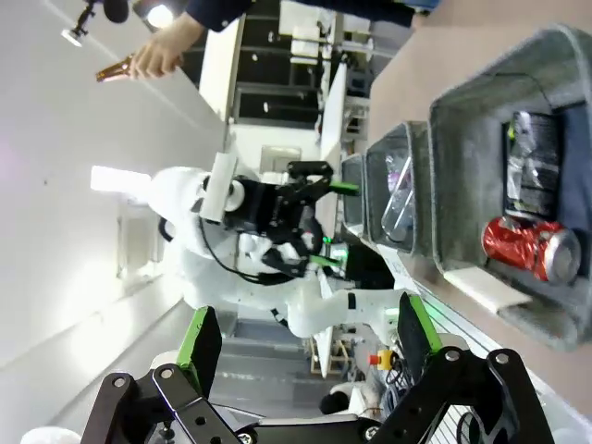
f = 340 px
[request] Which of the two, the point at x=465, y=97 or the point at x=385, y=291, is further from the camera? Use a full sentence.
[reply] Of the pair the point at x=465, y=97 and the point at x=385, y=291, the one farther out is the point at x=385, y=291.
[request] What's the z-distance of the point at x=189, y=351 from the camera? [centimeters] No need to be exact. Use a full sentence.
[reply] From the viewpoint of this photo, the point at x=189, y=351 is 11 cm away.
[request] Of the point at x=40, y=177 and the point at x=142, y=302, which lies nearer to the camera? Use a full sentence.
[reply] When the point at x=40, y=177 and the point at x=142, y=302 are compared by distance to the camera, the closer is the point at x=40, y=177.
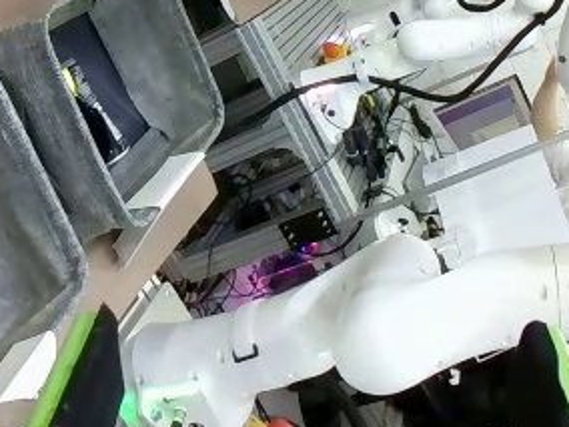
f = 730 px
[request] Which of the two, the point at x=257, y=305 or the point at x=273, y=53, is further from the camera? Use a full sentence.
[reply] Of the pair the point at x=257, y=305 and the point at x=273, y=53, the one farther out is the point at x=273, y=53.
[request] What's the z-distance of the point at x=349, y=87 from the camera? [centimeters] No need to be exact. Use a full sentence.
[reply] From the viewpoint of this photo, the point at x=349, y=87 is 201 cm away.
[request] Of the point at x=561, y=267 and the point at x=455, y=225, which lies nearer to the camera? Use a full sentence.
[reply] When the point at x=561, y=267 and the point at x=455, y=225 are compared by distance to the camera, the closer is the point at x=561, y=267.
